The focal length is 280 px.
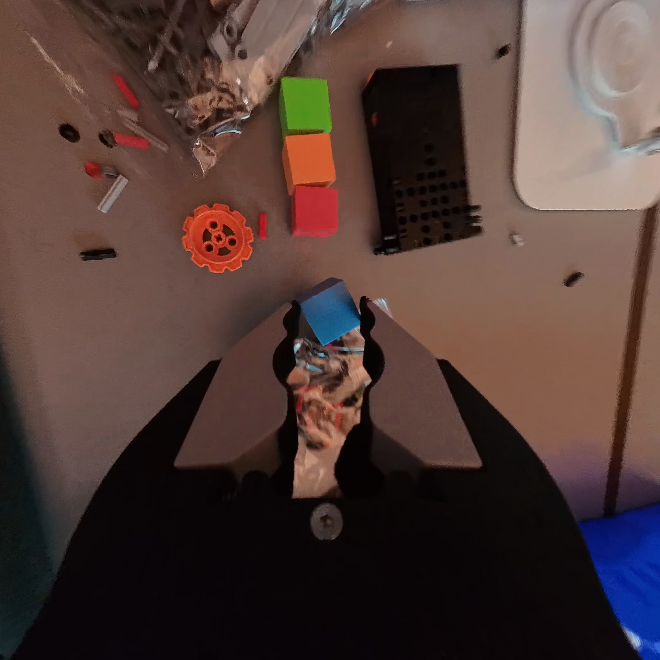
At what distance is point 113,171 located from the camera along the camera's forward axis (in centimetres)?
15.4

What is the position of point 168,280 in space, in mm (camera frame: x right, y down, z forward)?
(-101, -31, 174)

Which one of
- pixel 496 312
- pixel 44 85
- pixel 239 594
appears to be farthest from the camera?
pixel 496 312

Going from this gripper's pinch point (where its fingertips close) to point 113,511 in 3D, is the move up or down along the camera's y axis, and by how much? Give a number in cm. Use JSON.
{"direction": "down", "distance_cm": 5.0}

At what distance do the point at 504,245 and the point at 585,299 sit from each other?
0.109 m

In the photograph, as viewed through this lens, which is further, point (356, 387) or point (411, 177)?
point (356, 387)

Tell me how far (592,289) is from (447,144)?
0.208 meters

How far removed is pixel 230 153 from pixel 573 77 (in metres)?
0.268

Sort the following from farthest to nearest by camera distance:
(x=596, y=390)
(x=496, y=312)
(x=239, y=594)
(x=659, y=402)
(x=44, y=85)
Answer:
(x=659, y=402) > (x=596, y=390) > (x=496, y=312) > (x=44, y=85) > (x=239, y=594)

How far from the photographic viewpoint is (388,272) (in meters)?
0.209

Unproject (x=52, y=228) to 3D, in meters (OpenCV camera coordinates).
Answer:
(-0.155, -0.057, 0.155)

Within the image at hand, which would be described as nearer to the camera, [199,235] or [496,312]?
[199,235]

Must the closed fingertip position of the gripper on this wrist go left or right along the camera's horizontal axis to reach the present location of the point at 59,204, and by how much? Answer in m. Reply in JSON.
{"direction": "left", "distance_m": 0.151}

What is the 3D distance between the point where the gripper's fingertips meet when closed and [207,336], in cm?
9.0

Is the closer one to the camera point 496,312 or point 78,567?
point 78,567

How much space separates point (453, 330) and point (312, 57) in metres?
0.214

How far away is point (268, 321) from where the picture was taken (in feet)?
0.370

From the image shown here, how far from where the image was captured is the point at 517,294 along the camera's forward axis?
242mm

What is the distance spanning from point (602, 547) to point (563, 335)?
0.208 metres

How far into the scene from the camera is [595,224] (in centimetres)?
25.0

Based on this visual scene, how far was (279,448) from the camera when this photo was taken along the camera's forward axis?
7.1 centimetres

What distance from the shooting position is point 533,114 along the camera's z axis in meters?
0.213

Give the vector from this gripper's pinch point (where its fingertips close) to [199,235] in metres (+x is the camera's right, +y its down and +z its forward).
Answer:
(-0.080, -0.042, 0.015)

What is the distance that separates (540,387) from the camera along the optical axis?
0.870 ft

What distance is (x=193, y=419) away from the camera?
7.2cm

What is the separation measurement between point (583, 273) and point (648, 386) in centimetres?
16.9

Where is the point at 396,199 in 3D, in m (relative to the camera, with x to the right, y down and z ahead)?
(0.043, -0.083, 0.177)
